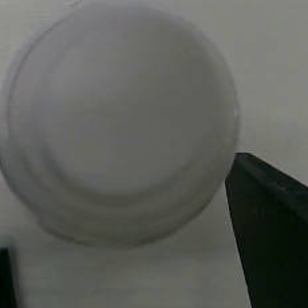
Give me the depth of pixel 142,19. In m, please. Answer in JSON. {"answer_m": 0.209}
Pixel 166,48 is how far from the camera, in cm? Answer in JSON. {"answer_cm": 20.6}
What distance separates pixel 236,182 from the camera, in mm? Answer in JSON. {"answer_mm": 146}
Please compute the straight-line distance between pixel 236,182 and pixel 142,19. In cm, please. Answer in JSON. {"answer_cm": 9.2}
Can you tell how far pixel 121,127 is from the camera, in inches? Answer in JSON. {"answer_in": 7.8}
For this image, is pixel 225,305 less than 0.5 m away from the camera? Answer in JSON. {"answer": true}
